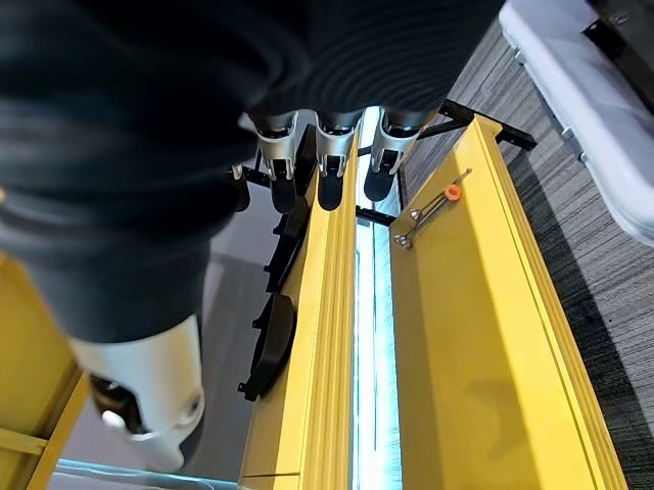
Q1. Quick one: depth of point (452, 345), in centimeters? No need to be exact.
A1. 59 centimeters

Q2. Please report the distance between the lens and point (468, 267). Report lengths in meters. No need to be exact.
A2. 0.59 meters

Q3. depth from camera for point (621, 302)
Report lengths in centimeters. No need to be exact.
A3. 53 centimeters

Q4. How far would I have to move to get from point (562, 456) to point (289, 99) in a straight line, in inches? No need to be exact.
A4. 20 inches

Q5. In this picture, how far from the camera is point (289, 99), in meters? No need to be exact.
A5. 0.07 meters

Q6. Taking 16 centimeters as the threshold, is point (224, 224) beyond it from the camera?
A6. no

